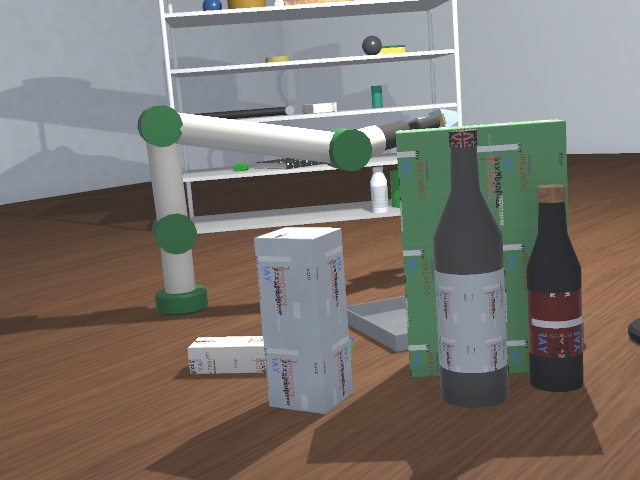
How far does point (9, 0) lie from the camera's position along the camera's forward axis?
11.577 ft

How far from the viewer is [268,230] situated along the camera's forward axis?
2240 mm

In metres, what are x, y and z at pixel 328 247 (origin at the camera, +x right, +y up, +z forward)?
(0.009, -0.008, 0.895)

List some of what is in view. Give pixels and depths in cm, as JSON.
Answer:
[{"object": "bottle", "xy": [470, 287], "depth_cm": 86.0}]

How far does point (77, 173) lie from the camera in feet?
12.583

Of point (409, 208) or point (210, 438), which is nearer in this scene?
point (210, 438)

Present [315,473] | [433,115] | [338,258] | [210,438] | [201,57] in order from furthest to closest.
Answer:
[201,57], [433,115], [338,258], [210,438], [315,473]

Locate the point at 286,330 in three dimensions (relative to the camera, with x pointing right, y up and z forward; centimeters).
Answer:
(-3.8, -10.1, 90.1)

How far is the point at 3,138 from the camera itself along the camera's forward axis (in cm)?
354.0

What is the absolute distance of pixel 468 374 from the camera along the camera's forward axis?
87.8 cm

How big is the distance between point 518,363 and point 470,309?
157 millimetres

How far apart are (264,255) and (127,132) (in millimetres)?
3323

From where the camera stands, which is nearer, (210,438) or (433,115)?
(210,438)

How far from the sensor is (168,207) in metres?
1.366

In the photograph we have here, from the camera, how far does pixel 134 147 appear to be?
4.082 m

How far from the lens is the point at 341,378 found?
3.046 ft

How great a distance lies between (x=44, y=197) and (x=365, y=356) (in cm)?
296.1

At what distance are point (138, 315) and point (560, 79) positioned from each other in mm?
2973
